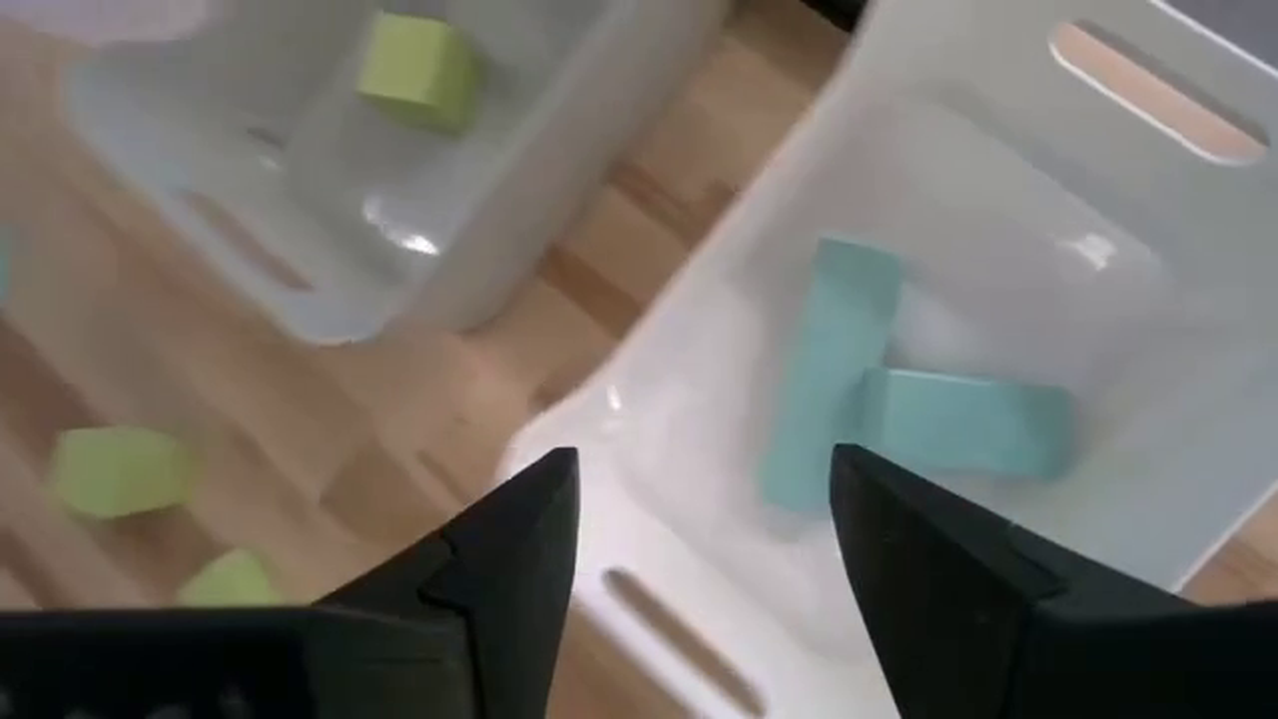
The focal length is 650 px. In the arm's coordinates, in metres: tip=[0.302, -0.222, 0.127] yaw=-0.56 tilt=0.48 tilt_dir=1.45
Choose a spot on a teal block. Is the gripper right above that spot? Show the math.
Teal block: at (859, 276)
Going straight down, the gripper lands at: (757, 438)
Offset right in the image: about 0.035 m
Offset up in the image: about 0.056 m
Image right, in the arm's axes = (cos(yaw), sin(yaw)) = (cos(-0.56), sin(-0.56)) = (0.847, -0.531)
Image up, in the arm's axes = (-sin(yaw), cos(yaw)) = (0.531, 0.847)
Move = offset right * image right + offset up * image up = 0.035 * (0.847, -0.531) + 0.056 * (0.531, 0.847) = (0.059, 0.029) m
Target = tip + move = (0.302, -0.222) + (0.059, 0.029) = (0.361, -0.193) m
Length of the move = sqrt(0.059^2 + 0.029^2) = 0.066 m
Lined up (within 0.02 m)? 0.066 >= 0.02, so no
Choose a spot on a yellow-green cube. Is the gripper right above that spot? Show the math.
Yellow-green cube: at (420, 78)
Going straight down, the gripper lands at: (757, 438)
Offset right in the image: about -0.119 m
Offset up in the image: about 0.131 m
Image right, in the arm's axes = (cos(yaw), sin(yaw)) = (cos(-0.56), sin(-0.56)) = (0.847, -0.531)
Image up, in the arm's axes = (-sin(yaw), cos(yaw)) = (0.531, 0.847)
Move = offset right * image right + offset up * image up = -0.119 * (0.847, -0.531) + 0.131 * (0.531, 0.847) = (-0.031, 0.174) m
Target = tip + move = (0.302, -0.222) + (-0.031, 0.174) = (0.271, -0.048) m
Length of the move = sqrt((-0.031)^2 + 0.174^2) = 0.177 m
Lined up (within 0.02 m)? 0.177 >= 0.02, so no
